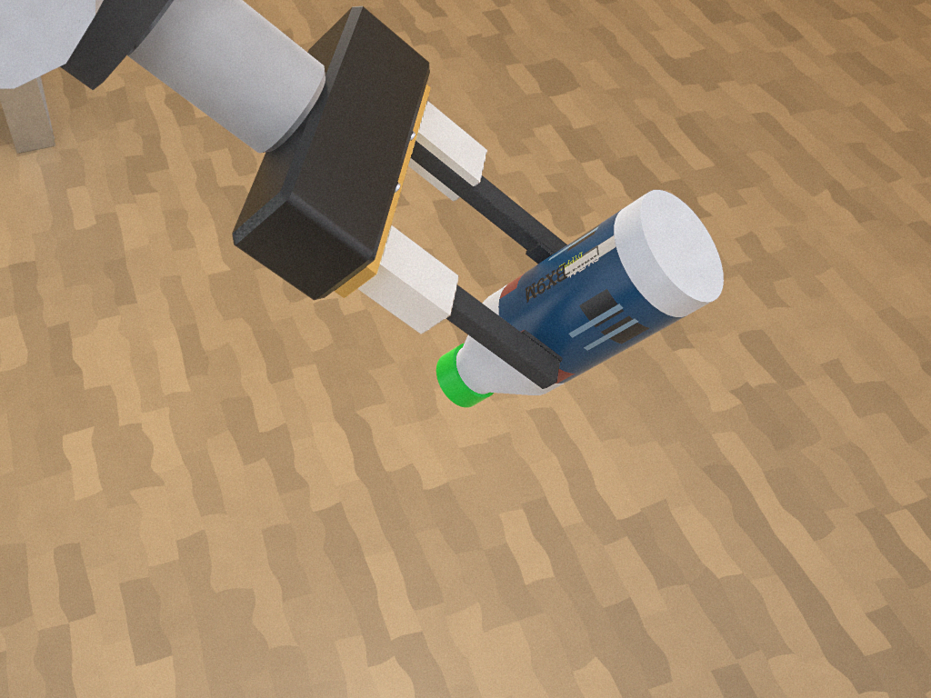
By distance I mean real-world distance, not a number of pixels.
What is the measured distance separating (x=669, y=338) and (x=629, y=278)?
1.765 metres

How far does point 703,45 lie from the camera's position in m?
3.022

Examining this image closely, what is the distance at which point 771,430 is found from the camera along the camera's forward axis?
2.062m

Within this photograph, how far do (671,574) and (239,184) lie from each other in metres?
1.324

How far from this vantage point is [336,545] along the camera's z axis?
74.27 inches

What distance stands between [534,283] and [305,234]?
0.127 metres

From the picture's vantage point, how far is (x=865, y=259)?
2.399m

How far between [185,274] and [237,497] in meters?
0.603

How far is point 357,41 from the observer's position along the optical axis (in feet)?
1.647

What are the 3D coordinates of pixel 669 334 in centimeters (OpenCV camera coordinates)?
(38.8, -2.9, 224.1)

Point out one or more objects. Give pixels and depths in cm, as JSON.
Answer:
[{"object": "bottle", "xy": [595, 297], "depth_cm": 50.7}]

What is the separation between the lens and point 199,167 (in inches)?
104.05

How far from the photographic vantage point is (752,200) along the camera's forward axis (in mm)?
2545

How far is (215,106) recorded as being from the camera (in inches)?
18.18

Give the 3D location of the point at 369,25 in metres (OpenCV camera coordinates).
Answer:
(-0.042, -0.141, 0.513)

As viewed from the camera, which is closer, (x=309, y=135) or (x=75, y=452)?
(x=309, y=135)

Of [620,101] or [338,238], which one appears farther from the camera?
[620,101]

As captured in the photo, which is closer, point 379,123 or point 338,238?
point 338,238
